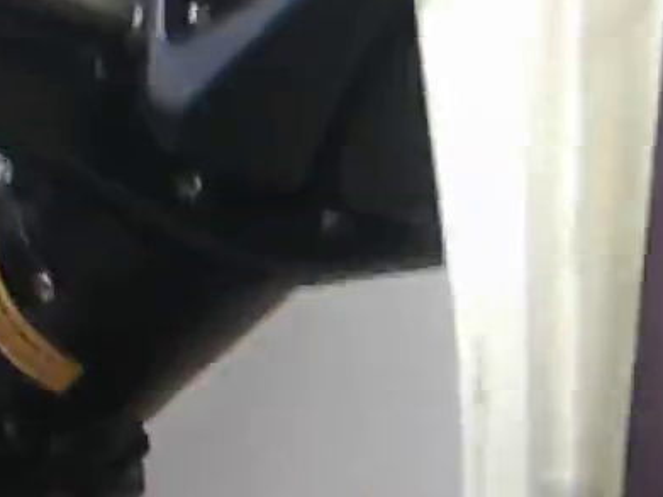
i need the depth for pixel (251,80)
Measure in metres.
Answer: I'd estimate 0.199 m.
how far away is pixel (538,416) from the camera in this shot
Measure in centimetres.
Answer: Approximately 10.3 cm.
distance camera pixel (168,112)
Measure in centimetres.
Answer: Around 20.6 cm.
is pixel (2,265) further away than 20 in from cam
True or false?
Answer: False.
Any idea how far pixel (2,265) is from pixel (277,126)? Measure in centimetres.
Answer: Approximately 8.4 cm.
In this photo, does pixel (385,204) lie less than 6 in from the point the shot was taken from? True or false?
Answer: False.
